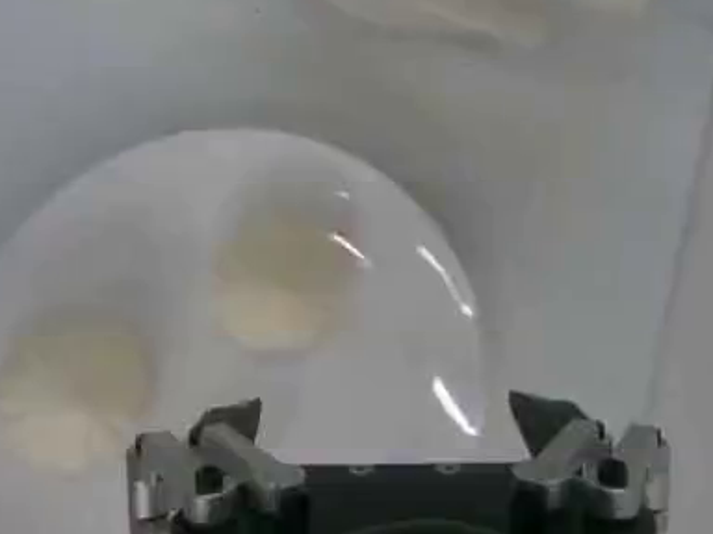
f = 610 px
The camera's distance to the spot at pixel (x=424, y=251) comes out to 39.6 cm.
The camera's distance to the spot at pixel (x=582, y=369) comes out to 46.4 cm.
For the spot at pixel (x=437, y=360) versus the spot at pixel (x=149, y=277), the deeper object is the spot at pixel (x=437, y=360).
